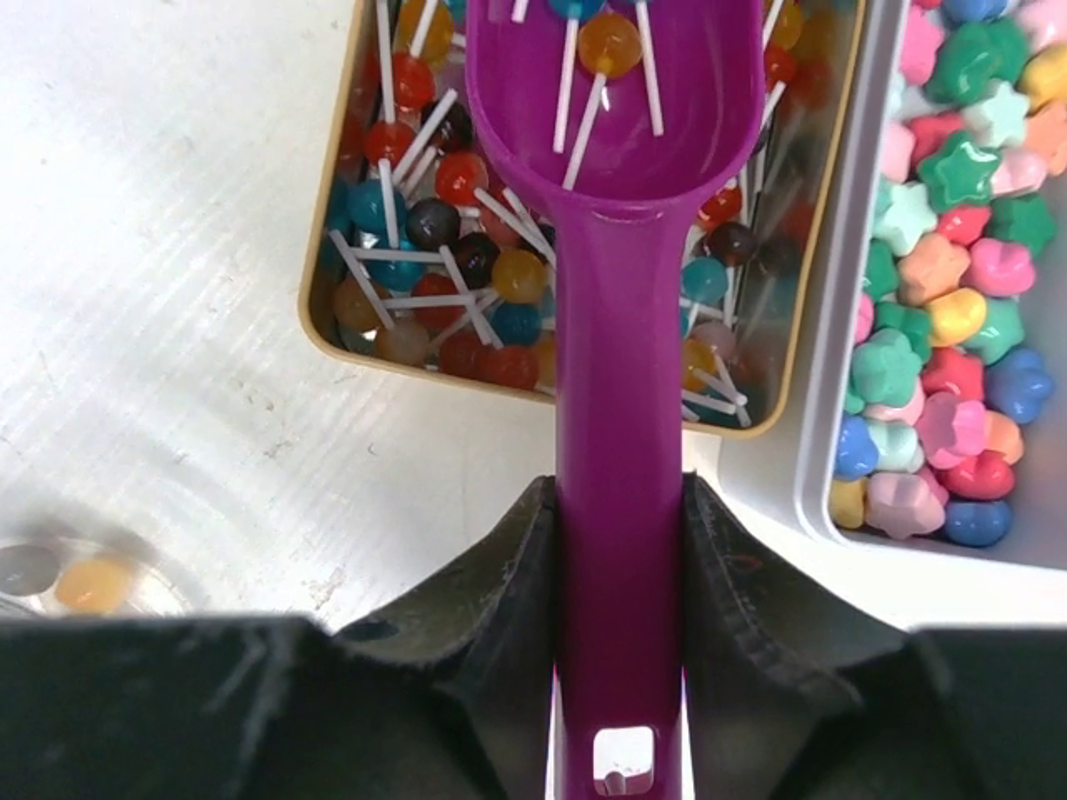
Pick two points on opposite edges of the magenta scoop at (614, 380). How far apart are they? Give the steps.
Actual size ≈ 12.1 cm
Opposite edges: (614, 80), (614, 727)
Size in the image = 727 − 80 = 647 px
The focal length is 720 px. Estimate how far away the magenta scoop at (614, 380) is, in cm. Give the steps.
Distance = focal length × actual size / size in the image = 720 × 12.1 / 647 = 13.5 cm
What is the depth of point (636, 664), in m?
0.118
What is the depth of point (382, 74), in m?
0.181
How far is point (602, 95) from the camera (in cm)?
14.3
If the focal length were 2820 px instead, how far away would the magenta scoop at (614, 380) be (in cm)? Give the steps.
Distance = focal length × actual size / size in the image = 2820 × 12.1 / 647 = 52.7 cm
